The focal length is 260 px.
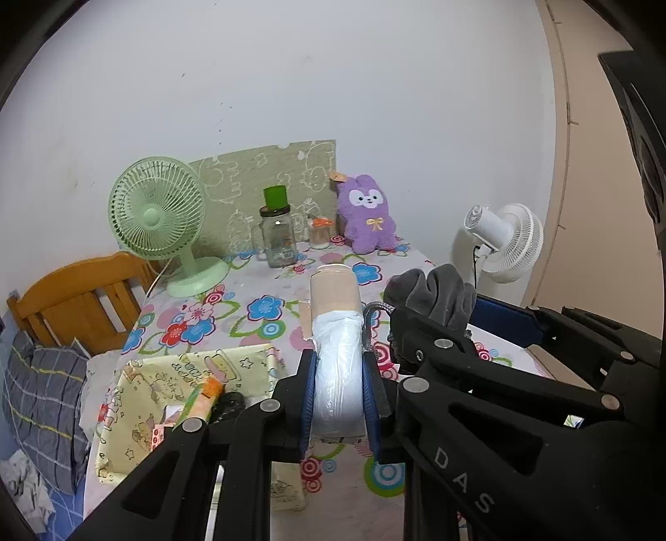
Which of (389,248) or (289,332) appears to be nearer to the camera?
(289,332)

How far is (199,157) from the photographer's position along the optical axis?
528 millimetres

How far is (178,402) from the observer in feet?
0.883

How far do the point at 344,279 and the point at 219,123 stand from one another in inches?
24.57

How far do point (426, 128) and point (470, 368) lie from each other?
808 millimetres

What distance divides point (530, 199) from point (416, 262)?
33.90 inches

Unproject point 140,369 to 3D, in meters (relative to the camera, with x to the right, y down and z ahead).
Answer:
(-0.238, 0.096, 0.235)

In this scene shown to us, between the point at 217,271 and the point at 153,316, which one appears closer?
the point at 153,316

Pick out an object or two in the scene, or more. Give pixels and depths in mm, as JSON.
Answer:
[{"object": "plastic-wrapped roll", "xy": [337, 358], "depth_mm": 110}]

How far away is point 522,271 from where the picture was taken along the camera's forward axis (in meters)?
0.646

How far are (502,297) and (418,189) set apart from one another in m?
0.838

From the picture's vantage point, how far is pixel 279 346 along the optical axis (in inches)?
15.31

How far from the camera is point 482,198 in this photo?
81.9 cm

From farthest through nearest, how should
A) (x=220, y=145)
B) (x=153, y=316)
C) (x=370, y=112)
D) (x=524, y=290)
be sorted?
(x=524, y=290) → (x=370, y=112) → (x=220, y=145) → (x=153, y=316)

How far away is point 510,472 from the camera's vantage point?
3.1cm

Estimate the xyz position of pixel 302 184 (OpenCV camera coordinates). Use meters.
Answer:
(-0.089, -0.288, 0.652)

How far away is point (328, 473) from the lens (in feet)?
0.729

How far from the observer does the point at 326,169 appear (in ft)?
2.118
